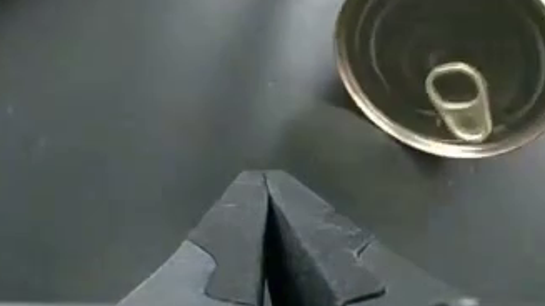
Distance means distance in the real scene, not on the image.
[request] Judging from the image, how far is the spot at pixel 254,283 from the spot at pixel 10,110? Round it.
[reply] It's about 16 cm.
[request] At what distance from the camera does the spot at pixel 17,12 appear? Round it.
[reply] I'd estimate 21 cm.
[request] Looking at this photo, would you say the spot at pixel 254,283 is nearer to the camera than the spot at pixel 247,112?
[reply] Yes.
